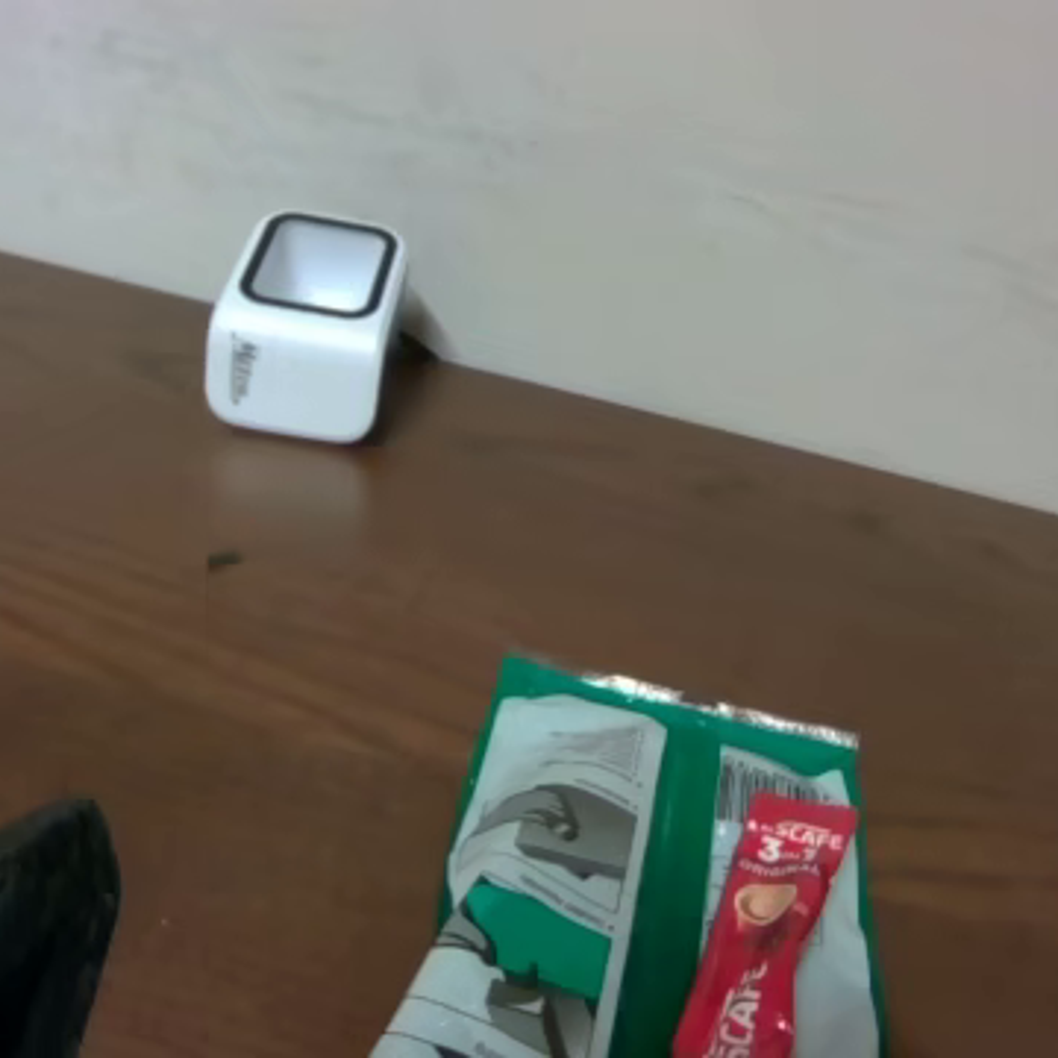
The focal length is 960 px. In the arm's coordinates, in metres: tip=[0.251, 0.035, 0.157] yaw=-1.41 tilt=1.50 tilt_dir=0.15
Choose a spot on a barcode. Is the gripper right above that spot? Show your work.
Barcode: at (745, 780)
Where the gripper would land: below the image
Offset right in the image ≈ 0.080 m
Offset up in the image ≈ 0.175 m
Image right, in the arm's axes = (cos(yaw), sin(yaw)) = (cos(-1.41), sin(-1.41)) = (0.160, -0.987)
Image up, in the arm's axes = (-sin(yaw), cos(yaw)) = (0.987, 0.160)
Move = offset right · image right + offset up · image up = 0.080 · (0.160, -0.987) + 0.175 · (0.987, 0.160) = (0.186, -0.051) m
Target = tip + move = (0.251, 0.035) + (0.186, -0.051) = (0.437, -0.016) m
Distance to move = √(0.186² + (-0.051)²) = 0.193 m
Lined up (within 0.02 m)? 0.193 ≥ 0.02, so no
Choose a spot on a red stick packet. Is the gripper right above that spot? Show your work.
Red stick packet: at (739, 1015)
Where the gripper would land: below the image
Offset right in the image ≈ 0.060 m
Offset up in the image ≈ 0.078 m
Image right, in the arm's axes = (cos(yaw), sin(yaw)) = (cos(-1.41), sin(-1.41)) = (0.160, -0.987)
Image up, in the arm's axes = (-sin(yaw), cos(yaw)) = (0.987, 0.160)
Move = offset right · image right + offset up · image up = 0.060 · (0.160, -0.987) + 0.078 · (0.987, 0.160) = (0.087, -0.047) m
Target = tip + move = (0.251, 0.035) + (0.087, -0.047) = (0.338, -0.012) m
Distance to move = √(0.087² + (-0.047)²) = 0.099 m
Lined up (within 0.02 m)? 0.099 ≥ 0.02, so no
